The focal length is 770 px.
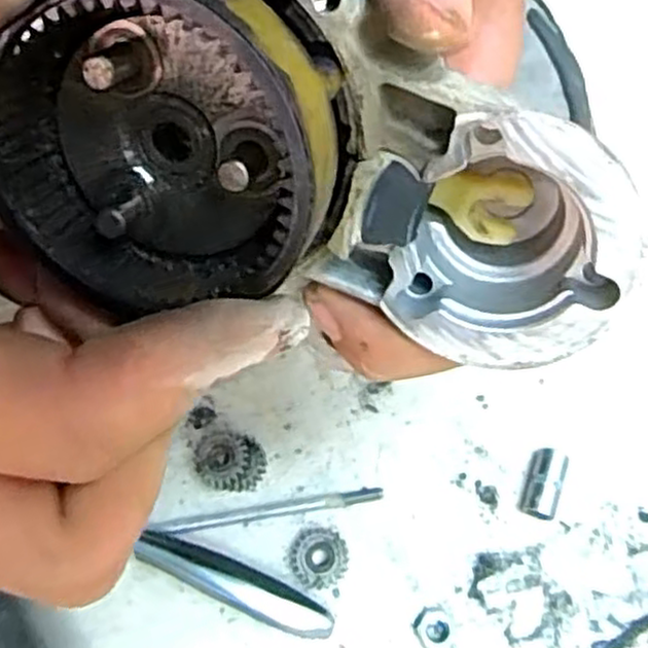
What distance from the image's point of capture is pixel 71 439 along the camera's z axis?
0.359 feet

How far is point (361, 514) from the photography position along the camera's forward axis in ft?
0.969

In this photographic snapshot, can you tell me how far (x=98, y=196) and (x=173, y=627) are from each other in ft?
0.637

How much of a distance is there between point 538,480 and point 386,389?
2.73 inches

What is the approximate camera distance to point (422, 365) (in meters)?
0.158

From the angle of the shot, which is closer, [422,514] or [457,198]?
[457,198]

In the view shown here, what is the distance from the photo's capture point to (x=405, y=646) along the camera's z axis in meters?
0.277

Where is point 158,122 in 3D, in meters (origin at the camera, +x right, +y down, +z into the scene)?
(-0.029, -0.035, 0.133)

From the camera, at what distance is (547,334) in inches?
5.73

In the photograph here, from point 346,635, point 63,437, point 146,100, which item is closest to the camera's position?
point 63,437

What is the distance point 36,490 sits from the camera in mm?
122

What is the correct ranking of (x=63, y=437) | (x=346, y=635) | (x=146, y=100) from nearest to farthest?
(x=63, y=437), (x=146, y=100), (x=346, y=635)

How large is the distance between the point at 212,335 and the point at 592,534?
0.725 feet

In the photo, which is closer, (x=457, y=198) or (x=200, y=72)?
(x=200, y=72)

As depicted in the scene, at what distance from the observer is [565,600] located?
0.281 metres

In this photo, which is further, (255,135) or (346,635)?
(346,635)

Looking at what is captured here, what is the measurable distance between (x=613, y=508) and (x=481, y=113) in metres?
0.215

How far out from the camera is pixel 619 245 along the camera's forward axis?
0.132 m

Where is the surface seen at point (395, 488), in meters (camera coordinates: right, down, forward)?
(0.028, 0.064, 0.300)

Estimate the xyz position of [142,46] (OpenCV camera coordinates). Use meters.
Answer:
(-0.030, -0.046, 0.126)

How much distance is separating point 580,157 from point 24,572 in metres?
0.112

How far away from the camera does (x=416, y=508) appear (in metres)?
0.296

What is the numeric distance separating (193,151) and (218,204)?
10 millimetres
